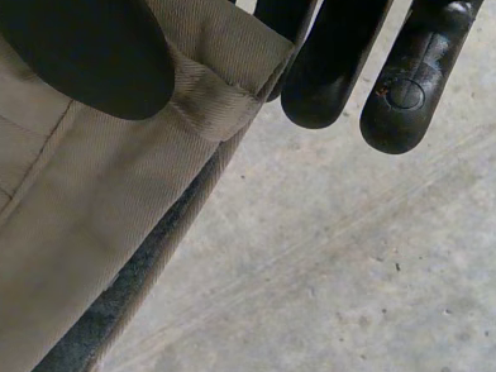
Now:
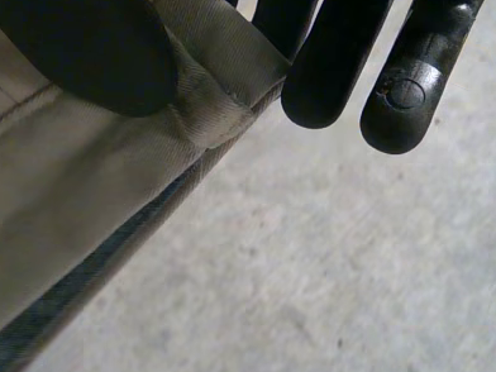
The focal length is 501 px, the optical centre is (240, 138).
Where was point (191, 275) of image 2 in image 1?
[480, 302]
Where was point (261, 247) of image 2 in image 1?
out of view
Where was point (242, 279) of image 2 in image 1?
out of view
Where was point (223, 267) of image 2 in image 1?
out of view
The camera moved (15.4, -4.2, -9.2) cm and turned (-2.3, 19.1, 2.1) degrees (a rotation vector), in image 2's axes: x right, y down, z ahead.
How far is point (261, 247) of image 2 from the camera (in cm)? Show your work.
Same point in image 1: out of view, so can't triangulate
Depth by eye ~ 76.1 cm
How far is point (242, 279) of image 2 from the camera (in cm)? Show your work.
Same point in image 1: out of view, so can't triangulate
Depth by eye ~ 74.4 cm
